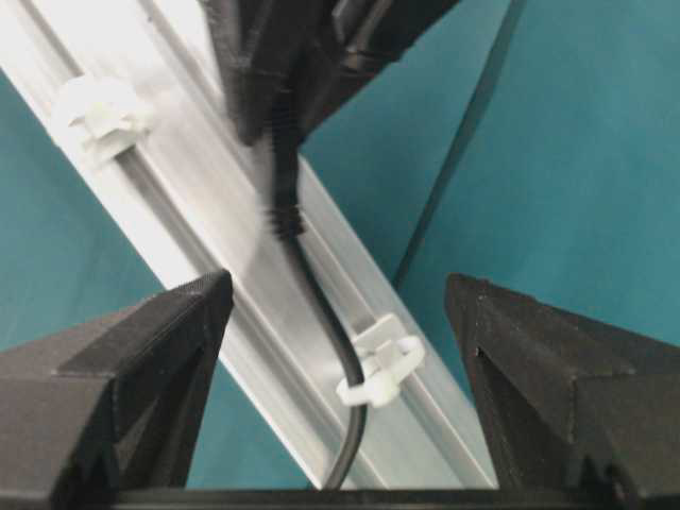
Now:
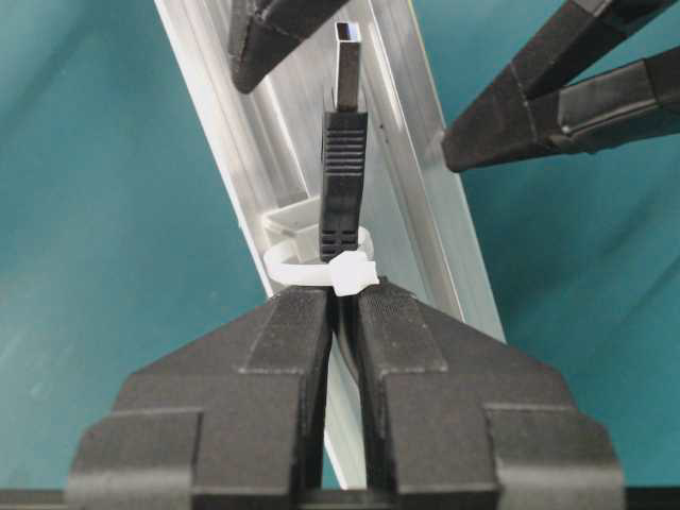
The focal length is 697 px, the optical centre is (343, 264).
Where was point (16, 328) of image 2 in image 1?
out of view
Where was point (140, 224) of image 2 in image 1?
out of view
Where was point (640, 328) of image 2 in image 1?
[472, 158]
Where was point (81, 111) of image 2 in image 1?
out of view
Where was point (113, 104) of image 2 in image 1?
out of view
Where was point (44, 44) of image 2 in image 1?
out of view
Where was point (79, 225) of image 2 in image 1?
out of view
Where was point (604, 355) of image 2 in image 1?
[447, 191]
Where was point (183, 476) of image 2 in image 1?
out of view
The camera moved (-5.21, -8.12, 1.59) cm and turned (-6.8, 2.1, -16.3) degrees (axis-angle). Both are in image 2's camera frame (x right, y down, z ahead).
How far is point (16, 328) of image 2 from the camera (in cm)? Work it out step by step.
Same point in image 1: out of view, so can't triangulate
Depth by eye: about 19.9 cm
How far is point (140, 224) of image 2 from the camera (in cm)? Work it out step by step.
Same point in image 1: out of view, so can't triangulate
Depth by eye: about 19.8 cm
